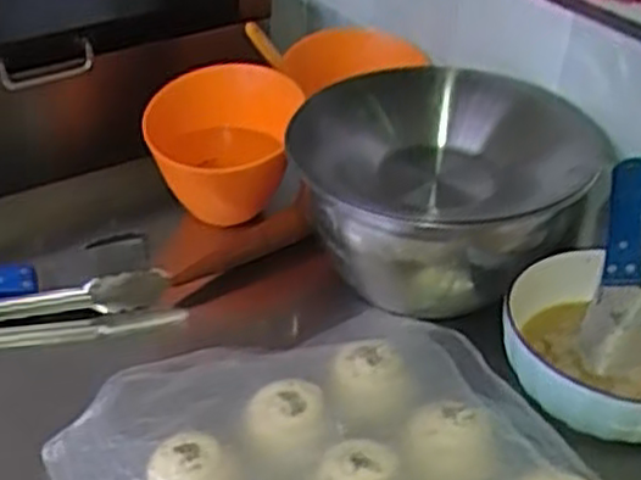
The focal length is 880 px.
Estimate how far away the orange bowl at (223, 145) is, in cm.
90.6
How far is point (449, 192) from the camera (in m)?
0.74
